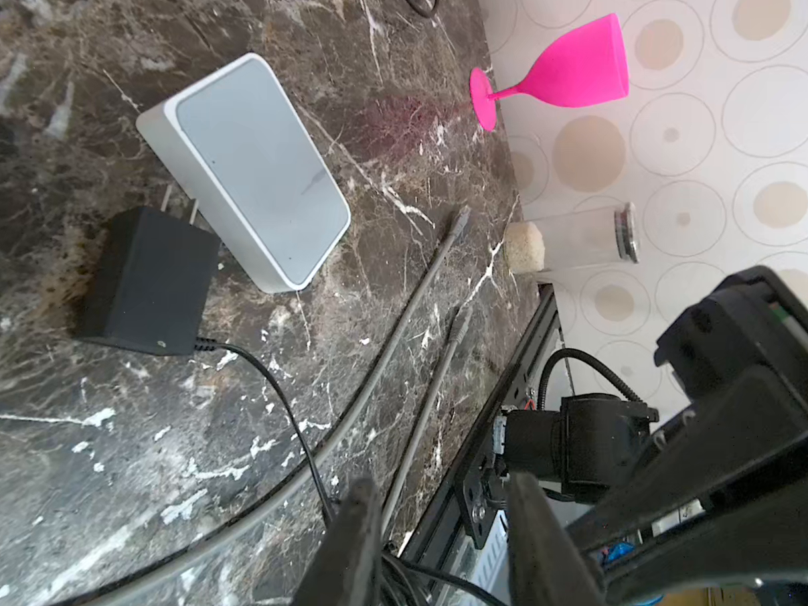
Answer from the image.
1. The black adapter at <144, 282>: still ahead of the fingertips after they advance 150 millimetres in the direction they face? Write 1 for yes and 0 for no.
0
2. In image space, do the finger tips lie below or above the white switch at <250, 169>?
below
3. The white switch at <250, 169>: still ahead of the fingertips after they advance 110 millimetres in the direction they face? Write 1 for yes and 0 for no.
1
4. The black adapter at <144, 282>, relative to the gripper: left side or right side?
left
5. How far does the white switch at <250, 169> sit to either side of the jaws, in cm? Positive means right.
-9.0
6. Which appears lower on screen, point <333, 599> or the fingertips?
point <333, 599>
